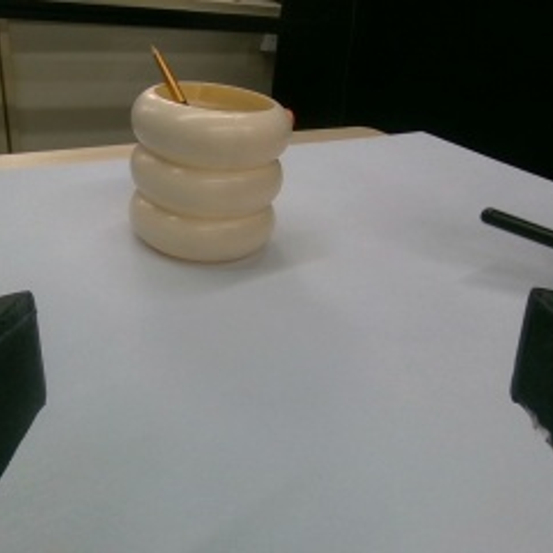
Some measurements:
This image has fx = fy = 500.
Query: open gripper how much for the cup at pixel column 206, row 169, in cm? Leave out the unit.
Result: 9.6
